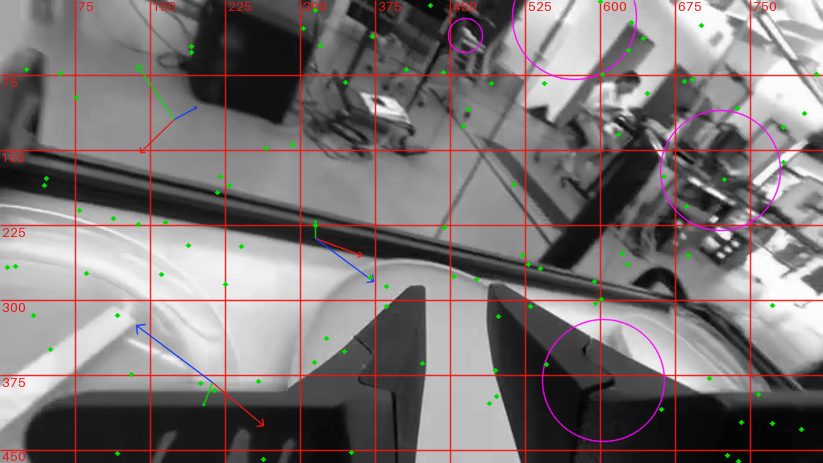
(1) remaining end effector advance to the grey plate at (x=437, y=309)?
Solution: Roughly 190 mm.
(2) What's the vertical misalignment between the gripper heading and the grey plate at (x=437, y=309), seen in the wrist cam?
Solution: 109 mm down.
